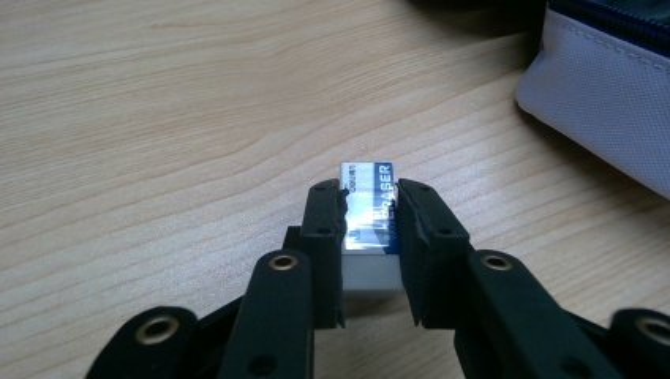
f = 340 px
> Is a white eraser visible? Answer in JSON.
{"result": true}
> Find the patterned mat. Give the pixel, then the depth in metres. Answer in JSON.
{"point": null, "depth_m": null}
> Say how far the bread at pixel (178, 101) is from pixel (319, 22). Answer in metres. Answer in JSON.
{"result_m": null}
